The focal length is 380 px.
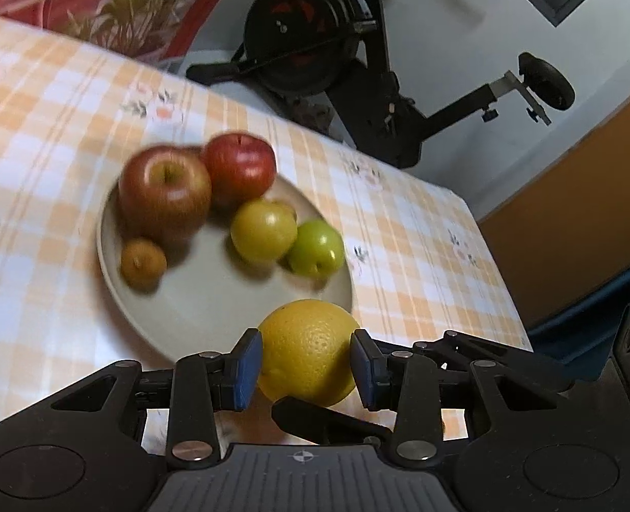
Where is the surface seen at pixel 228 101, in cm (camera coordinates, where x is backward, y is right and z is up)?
(-40.4, -9.9, 17.7)

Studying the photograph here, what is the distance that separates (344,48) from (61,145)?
1.121m

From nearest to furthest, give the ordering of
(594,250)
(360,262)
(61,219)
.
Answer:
(61,219) → (360,262) → (594,250)

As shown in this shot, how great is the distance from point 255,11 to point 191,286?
1362 millimetres

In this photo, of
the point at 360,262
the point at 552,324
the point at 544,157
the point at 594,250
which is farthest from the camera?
the point at 544,157

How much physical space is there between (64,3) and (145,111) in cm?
41.7

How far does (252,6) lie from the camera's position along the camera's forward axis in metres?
1.222

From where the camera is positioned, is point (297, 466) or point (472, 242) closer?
point (297, 466)

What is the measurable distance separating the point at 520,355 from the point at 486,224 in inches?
29.34

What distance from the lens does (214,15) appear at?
1216mm

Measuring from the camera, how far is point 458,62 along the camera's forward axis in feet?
3.990

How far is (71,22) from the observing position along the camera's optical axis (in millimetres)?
487

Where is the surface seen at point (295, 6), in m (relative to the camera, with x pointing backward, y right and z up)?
(-1.137, -0.062, 0.877)

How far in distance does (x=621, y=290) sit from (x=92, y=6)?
1.294 m

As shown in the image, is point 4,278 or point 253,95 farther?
point 253,95

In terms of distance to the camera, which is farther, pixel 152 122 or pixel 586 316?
pixel 586 316

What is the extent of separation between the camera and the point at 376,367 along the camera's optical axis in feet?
0.368

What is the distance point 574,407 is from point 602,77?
146.7 centimetres

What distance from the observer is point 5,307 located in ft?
0.536

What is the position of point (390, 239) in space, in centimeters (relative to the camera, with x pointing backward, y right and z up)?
(-43.2, 8.7, 1.8)

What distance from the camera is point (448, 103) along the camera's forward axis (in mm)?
1301

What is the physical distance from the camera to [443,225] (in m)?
0.543

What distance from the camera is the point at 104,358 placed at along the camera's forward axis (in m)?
0.190
